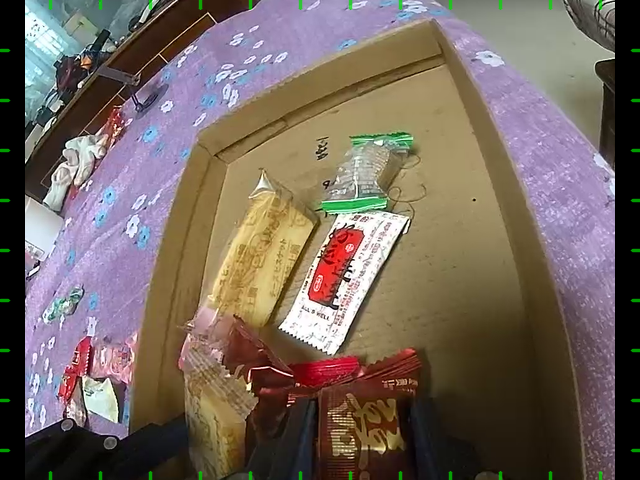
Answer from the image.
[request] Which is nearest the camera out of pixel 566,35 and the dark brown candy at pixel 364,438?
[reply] the dark brown candy at pixel 364,438
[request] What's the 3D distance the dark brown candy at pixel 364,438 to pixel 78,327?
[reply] 0.372 m
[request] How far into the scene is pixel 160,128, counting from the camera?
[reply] 0.487 m
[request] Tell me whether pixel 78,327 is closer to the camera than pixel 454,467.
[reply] no
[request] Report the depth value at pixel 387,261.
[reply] 0.177 m
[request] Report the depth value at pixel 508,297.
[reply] 0.138 m
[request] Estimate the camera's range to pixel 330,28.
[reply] 0.382 m
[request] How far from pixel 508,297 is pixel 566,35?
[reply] 1.712 m
